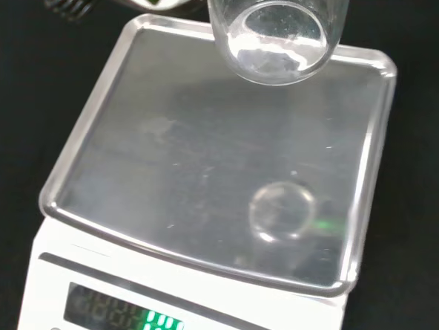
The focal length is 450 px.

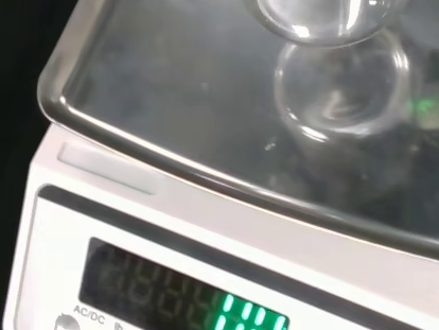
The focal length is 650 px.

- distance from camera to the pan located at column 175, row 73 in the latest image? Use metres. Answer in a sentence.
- The pan located at column 175, row 73 in the latest image sits 0.222 m from the camera.
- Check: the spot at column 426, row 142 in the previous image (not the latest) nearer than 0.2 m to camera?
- No.
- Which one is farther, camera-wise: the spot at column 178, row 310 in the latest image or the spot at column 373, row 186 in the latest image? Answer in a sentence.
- Looking at the spot at column 178, row 310 in the latest image and the spot at column 373, row 186 in the latest image, the one further back is the spot at column 178, row 310 in the latest image.
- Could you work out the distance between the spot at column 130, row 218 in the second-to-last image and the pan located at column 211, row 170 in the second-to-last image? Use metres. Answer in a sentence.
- The actual distance between the spot at column 130, row 218 in the second-to-last image and the pan located at column 211, row 170 in the second-to-last image is close to 0.056 m.
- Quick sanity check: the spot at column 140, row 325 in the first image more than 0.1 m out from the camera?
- Yes.
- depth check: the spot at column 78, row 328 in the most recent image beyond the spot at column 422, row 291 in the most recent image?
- Yes.
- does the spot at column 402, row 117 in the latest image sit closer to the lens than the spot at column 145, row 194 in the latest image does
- Yes.
